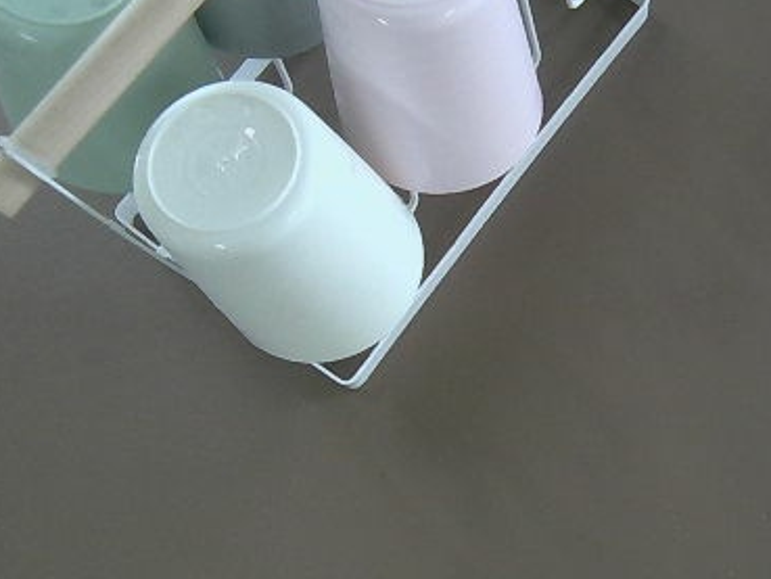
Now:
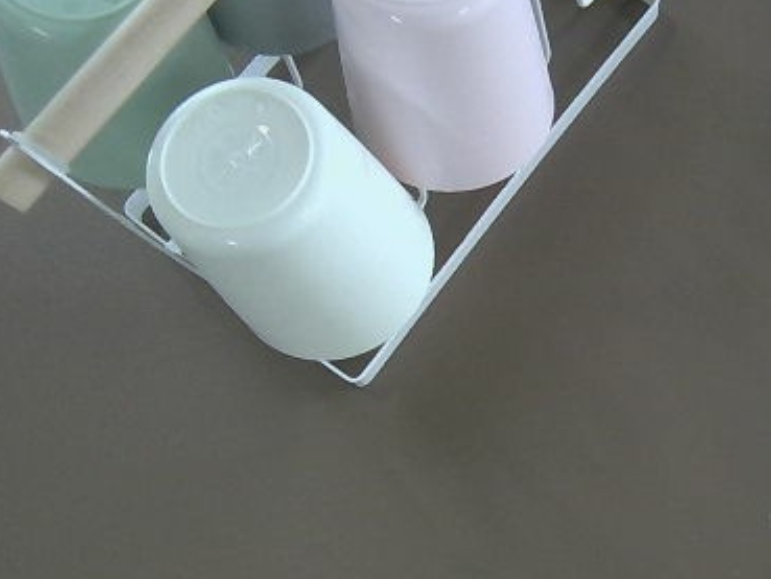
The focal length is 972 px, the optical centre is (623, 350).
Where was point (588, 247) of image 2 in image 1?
[579, 248]
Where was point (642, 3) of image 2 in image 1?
[631, 4]
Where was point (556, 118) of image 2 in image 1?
[546, 119]
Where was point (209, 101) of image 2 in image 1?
[196, 105]
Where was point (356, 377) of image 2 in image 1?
[348, 379]
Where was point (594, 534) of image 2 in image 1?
[587, 534]
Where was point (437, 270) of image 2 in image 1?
[429, 272]
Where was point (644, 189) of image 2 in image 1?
[635, 189]
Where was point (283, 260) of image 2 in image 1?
[270, 263]
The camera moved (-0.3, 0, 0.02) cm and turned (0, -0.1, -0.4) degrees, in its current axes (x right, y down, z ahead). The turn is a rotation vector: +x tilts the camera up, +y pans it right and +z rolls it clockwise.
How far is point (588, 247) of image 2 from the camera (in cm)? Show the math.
Same point in image 1: (579, 248)
Lens distortion: small
Corrected for the turn = (579, 248) rotated by (0, 0.1, 0.4) degrees = (581, 248)
Shift in x = 581 - 588 = -7 px, too small to triangulate
Depth ~ 44.4 cm
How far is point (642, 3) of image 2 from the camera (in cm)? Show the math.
Same point in image 1: (631, 4)
Lens distortion: small
Corrected for the turn = (631, 4) rotated by (0, 0.1, 0.4) degrees = (635, 4)
Shift in x = 635 - 642 = -7 px, too small to triangulate
Depth ~ 46.5 cm
